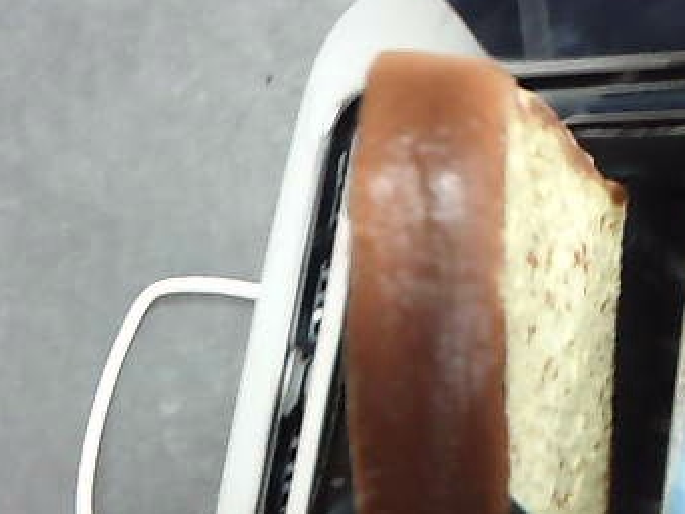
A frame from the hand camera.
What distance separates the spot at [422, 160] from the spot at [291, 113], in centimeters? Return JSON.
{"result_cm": 43.8}
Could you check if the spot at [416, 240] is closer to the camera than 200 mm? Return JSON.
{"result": true}
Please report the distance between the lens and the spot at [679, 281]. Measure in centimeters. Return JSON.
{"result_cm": 20.1}
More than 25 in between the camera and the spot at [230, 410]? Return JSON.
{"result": false}
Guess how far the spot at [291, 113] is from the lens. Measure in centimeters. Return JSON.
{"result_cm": 52.4}
